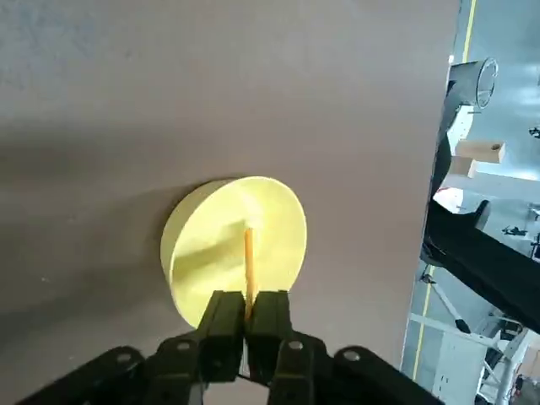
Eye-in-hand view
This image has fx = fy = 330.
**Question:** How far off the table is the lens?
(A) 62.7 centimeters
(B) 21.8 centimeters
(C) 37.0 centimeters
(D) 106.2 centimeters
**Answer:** B

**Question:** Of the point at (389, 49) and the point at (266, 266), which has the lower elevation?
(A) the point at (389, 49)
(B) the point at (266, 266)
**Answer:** A

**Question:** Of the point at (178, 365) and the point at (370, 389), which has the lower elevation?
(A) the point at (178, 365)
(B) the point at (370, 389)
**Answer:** A

